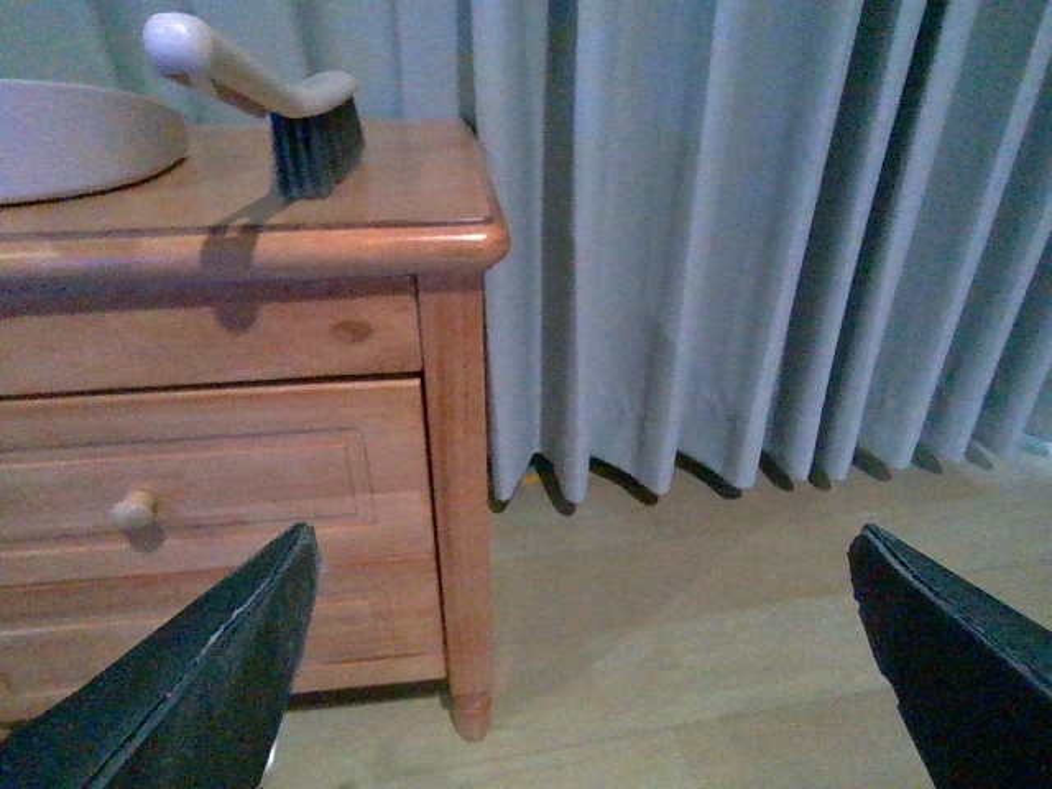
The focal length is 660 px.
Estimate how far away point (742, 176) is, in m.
0.691
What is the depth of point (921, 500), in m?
0.923
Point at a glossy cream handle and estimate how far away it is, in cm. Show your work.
Location: (133, 513)
Opposite edges: (110, 509), (155, 509)
Size in pixels = 155 − 110 = 45 px
Actual size ≈ 2.6 cm
Depth = focal length × actual size ÷ size in pixels = 660 × 2.6 ÷ 45 = 38.1 cm
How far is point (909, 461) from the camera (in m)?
0.894
